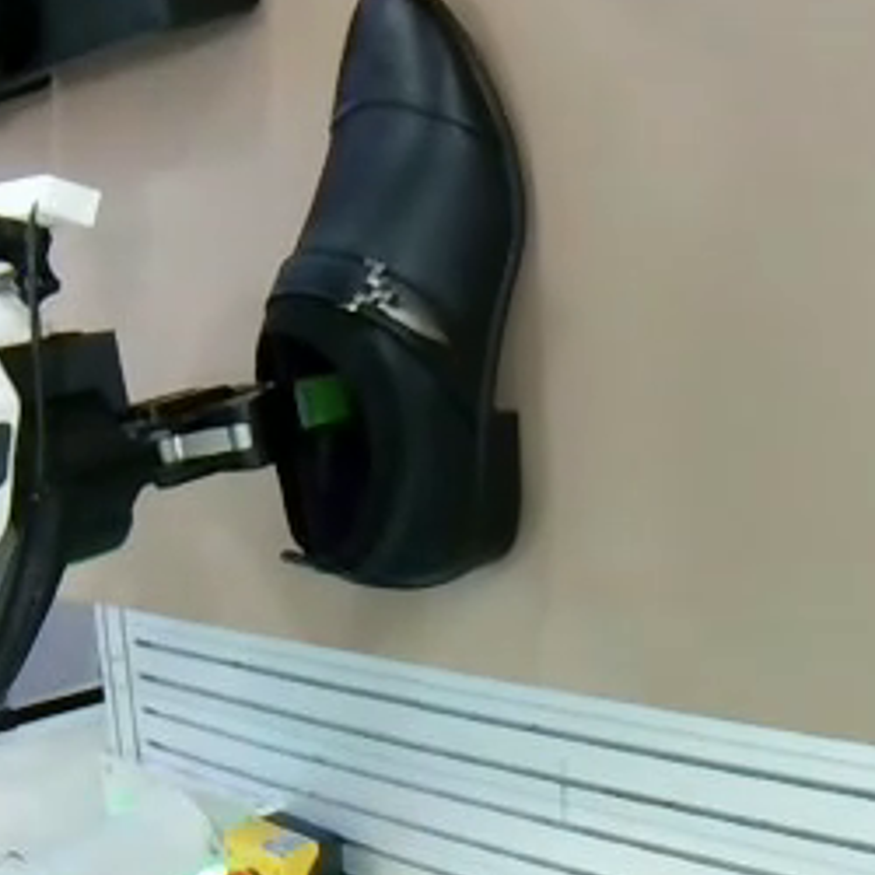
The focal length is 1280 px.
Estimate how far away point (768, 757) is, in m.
0.681
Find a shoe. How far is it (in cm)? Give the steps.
Pixel: (390, 302)
Endpoints: (276, 278), (511, 284)
Apparent span = sqrt((511 - 276)**2 + (284 - 278)**2) = 235 px
Real span ~ 9.9 cm
Distance = focal length * real span / apparent span = 1280 * 9.9 / 235 = 53.9 cm
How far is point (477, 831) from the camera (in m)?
0.834
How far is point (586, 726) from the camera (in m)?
0.756
